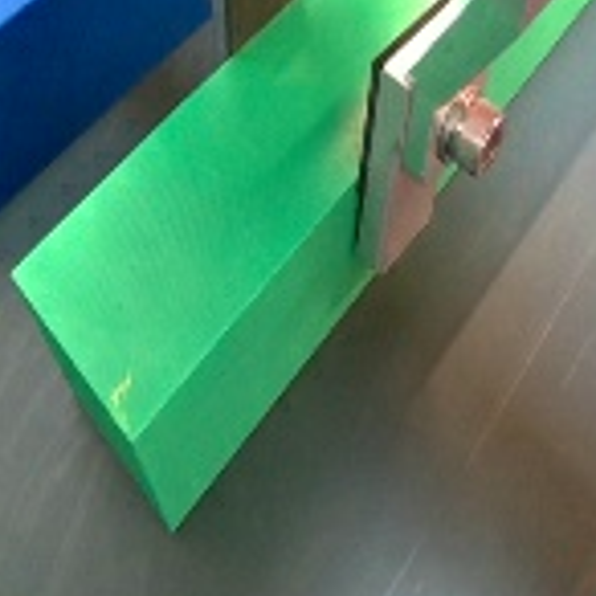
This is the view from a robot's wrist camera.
- please estimate depth for the spot at <279, 402>
(A) 153.2 cm (B) 32.1 cm (C) 70.1 cm (D) 14.7 cm
- D
- Along the viewing direction, how far away is the spot at <438, 524>?
(A) 25.8 cm (B) 13.5 cm (C) 94.4 cm (D) 49.3 cm
- B
- Report the depth value at the spot at <226, 528>.
(A) 13.5 cm (B) 8.5 cm
- A
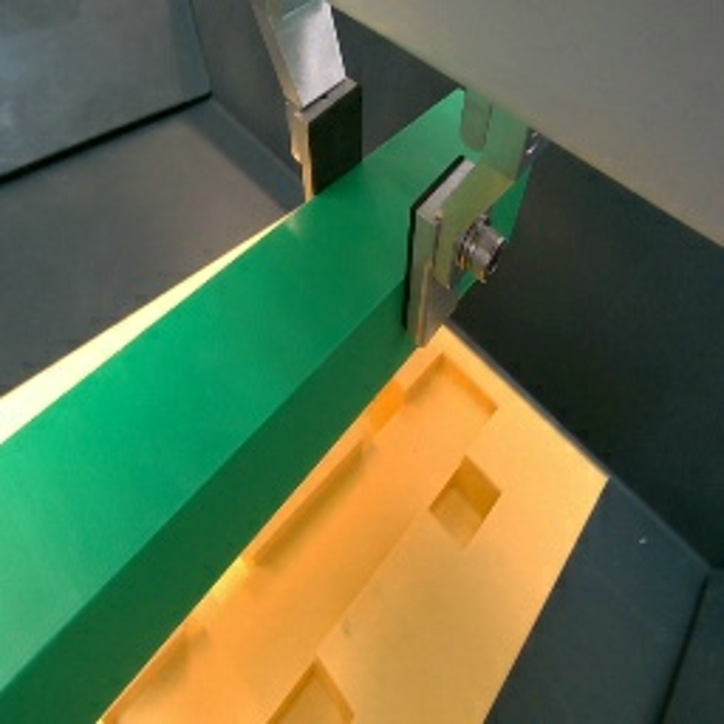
- please estimate depth for the spot at <250, 346>
(A) 18.8 cm (B) 10.9 cm (C) 6.3 cm
- B
- Along the viewing direction, how far away is the spot at <564, 496>?
(A) 6.3 cm (B) 11.7 cm (C) 21.8 cm
- C
- Report the depth value at the spot at <374, 199>.
(A) 7.0 cm (B) 3.5 cm (C) 14.0 cm
- C
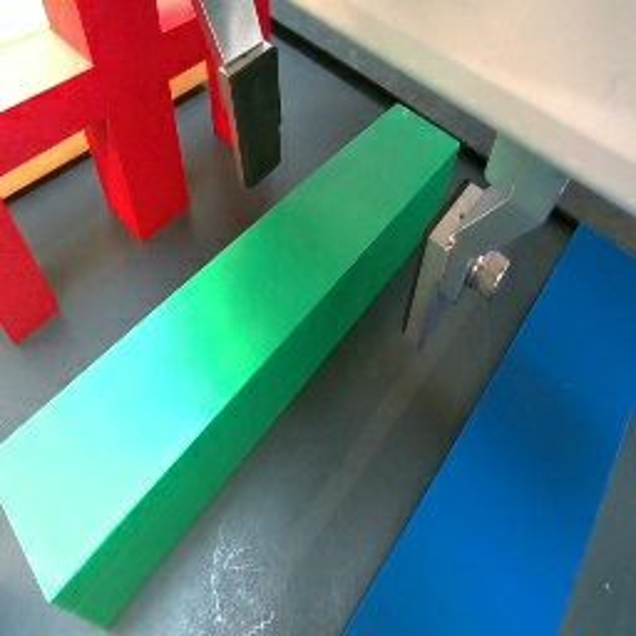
- please estimate depth for the spot at <291, 185>
(A) 22.0 cm (B) 31.4 cm
- A
- Along the viewing direction, how far away is the spot at <361, 575>?
(A) 24.9 cm (B) 12.8 cm (C) 48.3 cm
- B
- Report the depth value at the spot at <577, 294>.
(A) 14.3 cm (B) 7.5 cm
- A
